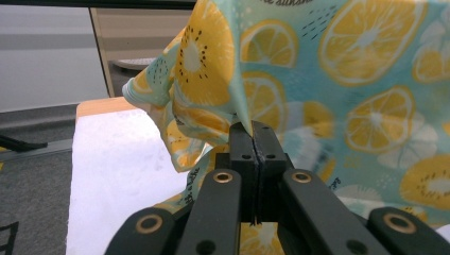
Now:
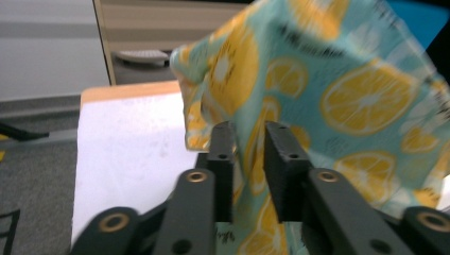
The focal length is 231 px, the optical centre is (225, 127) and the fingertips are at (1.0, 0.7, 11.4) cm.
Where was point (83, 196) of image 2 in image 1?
[77, 213]
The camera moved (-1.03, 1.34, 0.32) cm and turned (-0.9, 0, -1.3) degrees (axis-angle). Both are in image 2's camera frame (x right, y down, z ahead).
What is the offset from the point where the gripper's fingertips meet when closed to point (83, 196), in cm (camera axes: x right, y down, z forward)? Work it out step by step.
Same point in image 1: (77, 213)
Lens distortion: small
Corrected for the turn = (77, 213) rotated by (0.9, 0, 1.3) degrees = (76, 206)
Disparity in y = 206 - 196 = 10 px
Pixels from centre = 206 - 127 = 79 px
Depth = (focal length * move down - pixels from centre * move ahead) / disparity = (231 * 1.34 - 79 * 0.32) / 10 = (309.54 - 25.28) / 10 = 284.26 / 10 = 28.4 cm
Right of the camera: about -17.6 cm
Down from the camera: about 8.5 cm
From the fingertips = (right, down, depth) - fingertips = (-17.6, 8.5, 28.4) - (1.0, 0.7, 11.4) = (-18.6, 7.8, 17.0) cm
Is that point where the fingertips would close? no
